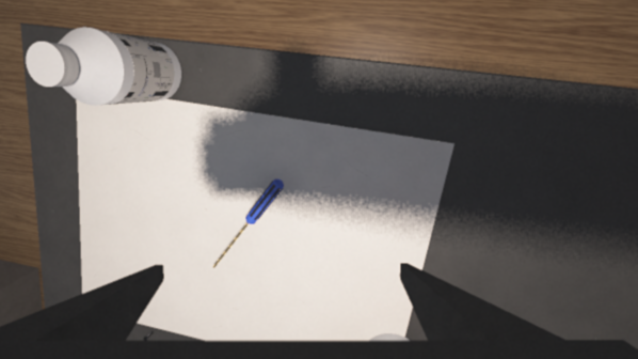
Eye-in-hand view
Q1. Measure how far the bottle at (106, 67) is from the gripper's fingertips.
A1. Around 21.7 cm to the bottle at (106, 67).

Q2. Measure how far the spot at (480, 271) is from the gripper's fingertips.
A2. Around 30.0 cm to the spot at (480, 271).

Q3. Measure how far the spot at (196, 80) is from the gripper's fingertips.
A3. Around 27.4 cm to the spot at (196, 80).

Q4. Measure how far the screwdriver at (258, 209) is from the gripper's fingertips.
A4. Around 22.4 cm to the screwdriver at (258, 209).

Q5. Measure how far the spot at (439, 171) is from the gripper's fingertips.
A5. Around 24.7 cm to the spot at (439, 171).

